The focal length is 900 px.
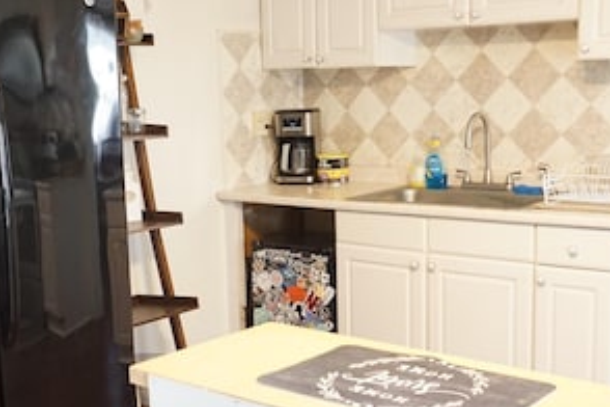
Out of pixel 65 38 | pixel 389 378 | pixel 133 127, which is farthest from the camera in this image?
pixel 133 127

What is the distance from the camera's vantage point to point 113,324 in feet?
8.95

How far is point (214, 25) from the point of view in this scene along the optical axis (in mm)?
4008

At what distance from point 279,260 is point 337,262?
32cm

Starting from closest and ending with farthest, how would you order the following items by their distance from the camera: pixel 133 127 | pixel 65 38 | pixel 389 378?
pixel 389 378
pixel 65 38
pixel 133 127

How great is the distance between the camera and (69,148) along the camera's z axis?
2568mm

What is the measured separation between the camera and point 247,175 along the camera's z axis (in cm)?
423

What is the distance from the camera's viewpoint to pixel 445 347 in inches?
139

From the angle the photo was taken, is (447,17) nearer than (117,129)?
No

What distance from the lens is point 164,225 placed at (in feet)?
11.1

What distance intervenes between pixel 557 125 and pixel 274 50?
1299 mm

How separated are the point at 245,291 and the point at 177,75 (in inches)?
40.5

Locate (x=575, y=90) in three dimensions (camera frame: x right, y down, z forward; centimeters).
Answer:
(110, -46, 374)

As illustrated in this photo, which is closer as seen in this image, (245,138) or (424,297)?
(424,297)

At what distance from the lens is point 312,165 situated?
4280 mm

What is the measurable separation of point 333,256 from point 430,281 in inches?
19.9

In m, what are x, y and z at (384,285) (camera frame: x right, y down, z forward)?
(0.32, 0.33, 3.65)

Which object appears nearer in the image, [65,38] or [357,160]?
[65,38]

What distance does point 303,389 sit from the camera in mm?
1527

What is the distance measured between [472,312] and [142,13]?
1.77 m

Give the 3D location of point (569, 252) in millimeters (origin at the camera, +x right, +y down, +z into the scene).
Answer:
(920, 172, 3176)

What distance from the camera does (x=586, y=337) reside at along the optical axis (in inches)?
126

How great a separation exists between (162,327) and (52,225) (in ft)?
4.62
